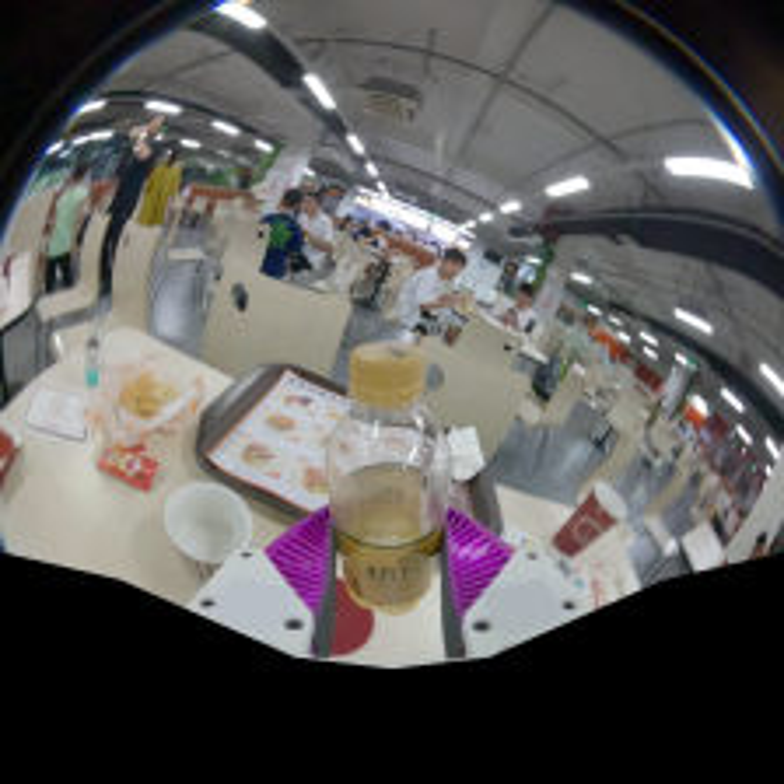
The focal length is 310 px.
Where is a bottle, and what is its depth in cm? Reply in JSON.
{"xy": [386, 460], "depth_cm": 9.4}
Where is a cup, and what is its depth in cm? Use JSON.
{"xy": [208, 523], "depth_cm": 23.0}
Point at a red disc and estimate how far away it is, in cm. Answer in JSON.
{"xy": [355, 624], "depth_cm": 22.3}
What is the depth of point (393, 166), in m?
5.840
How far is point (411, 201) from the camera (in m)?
6.349
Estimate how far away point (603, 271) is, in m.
5.704
